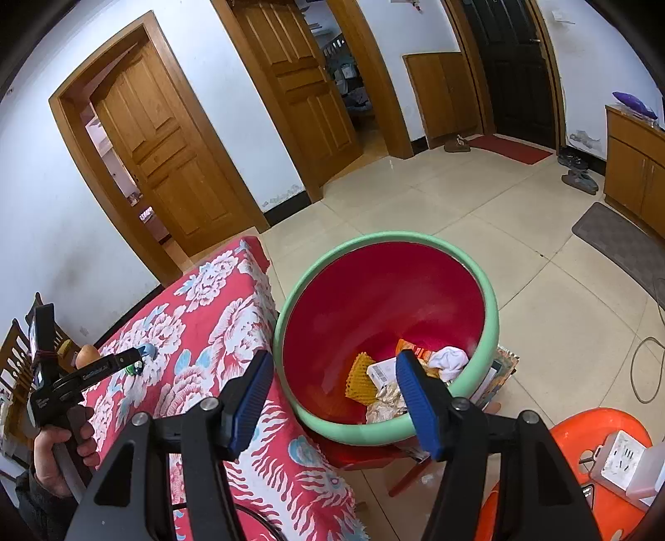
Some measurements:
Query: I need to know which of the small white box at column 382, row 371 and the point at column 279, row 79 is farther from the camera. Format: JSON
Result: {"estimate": "point at column 279, row 79"}
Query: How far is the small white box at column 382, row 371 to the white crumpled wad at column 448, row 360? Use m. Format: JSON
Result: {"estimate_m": 0.11}
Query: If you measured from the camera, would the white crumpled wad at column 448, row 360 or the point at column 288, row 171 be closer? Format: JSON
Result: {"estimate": "white crumpled wad at column 448, row 360"}
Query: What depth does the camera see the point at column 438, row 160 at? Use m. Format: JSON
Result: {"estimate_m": 1.67}
